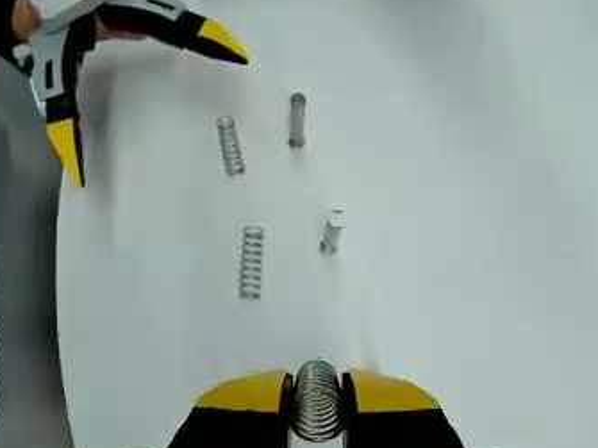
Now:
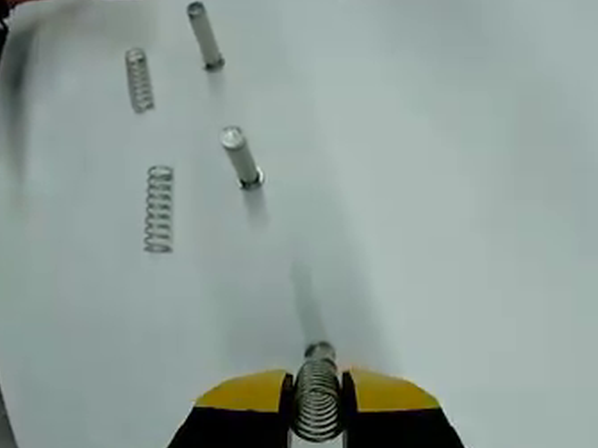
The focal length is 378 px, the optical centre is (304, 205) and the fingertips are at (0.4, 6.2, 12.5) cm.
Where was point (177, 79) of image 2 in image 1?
[263, 149]
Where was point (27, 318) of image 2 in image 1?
[109, 343]
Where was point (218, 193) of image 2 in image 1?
[302, 255]
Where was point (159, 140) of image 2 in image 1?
[250, 203]
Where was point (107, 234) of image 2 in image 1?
[202, 279]
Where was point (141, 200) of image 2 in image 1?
[236, 254]
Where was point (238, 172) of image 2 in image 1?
[321, 239]
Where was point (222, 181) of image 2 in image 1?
[305, 245]
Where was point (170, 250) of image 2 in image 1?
[259, 297]
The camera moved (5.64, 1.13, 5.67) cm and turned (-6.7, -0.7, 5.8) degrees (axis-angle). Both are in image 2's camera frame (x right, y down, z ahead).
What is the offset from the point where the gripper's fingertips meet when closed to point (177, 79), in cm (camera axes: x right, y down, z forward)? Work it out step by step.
Match in image 1: (263, 149)
Lens distortion: too large to triangulate
Depth ≈ 25.0 cm
Right of the camera ≈ -9.1 cm
Down from the camera ≈ -9.1 cm
Offset = (right, down, depth) - fingertips = (-9.1, -9.1, 25.0) - (0.4, 6.2, 12.5) = (-9.5, -15.3, 12.5) cm
Between the fingers? no
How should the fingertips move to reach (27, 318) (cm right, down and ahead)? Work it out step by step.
Match in image 1: (109, 343)
Lens distortion: too large to triangulate
Depth ≈ 20.1 cm
Right of the camera ≈ -19.1 cm
Down from the camera ≈ 7.8 cm
Offset = (right, down, depth) - fingertips = (-19.1, 7.8, 20.1) - (0.4, 6.2, 12.5) = (-19.5, 1.6, 7.6) cm
Between the fingers? no
